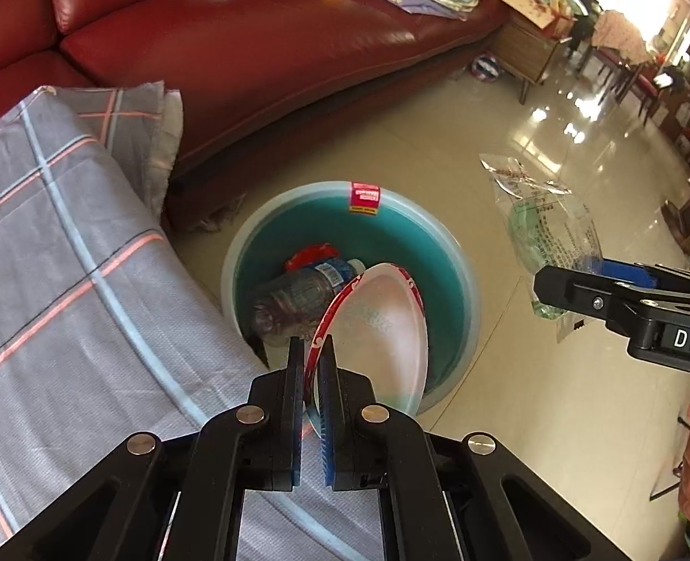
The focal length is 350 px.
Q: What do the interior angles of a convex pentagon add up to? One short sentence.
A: They add up to 540 degrees.
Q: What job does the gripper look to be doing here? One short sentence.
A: It seems to be putting trash into a bin.
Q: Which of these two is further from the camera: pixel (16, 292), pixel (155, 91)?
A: pixel (155, 91)
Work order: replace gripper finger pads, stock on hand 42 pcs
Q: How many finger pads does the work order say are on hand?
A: 42 pcs
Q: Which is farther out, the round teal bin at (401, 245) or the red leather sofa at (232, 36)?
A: the red leather sofa
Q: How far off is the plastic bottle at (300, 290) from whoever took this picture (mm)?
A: 339 millimeters
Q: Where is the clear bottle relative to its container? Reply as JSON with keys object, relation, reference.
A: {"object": "clear bottle", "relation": "in", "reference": "teal bin"}
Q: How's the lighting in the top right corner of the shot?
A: Bright, with glare on the floor
